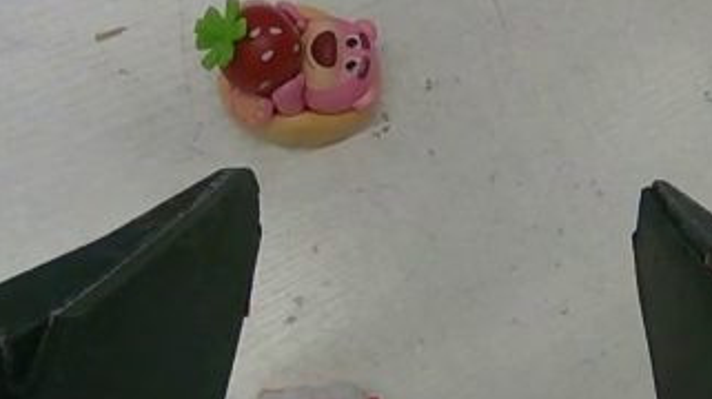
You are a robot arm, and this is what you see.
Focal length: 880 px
**Question:** To bring the strawberry toy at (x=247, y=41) to the middle of the view, should the viewport pan left or right?
a. left
b. right
**Answer:** a

**Question:** With x increasing rightward, is the step dx from the image centre to the strawberry toy positive?
a. yes
b. no
**Answer:** b

